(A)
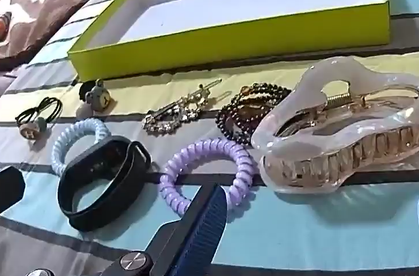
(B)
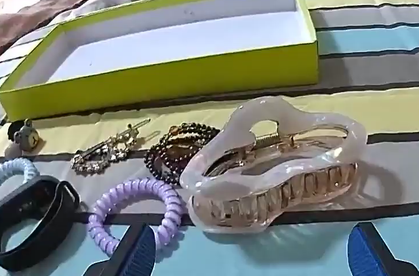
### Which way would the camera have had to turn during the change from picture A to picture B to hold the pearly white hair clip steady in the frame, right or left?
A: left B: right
A

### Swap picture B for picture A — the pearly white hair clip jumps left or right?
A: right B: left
A

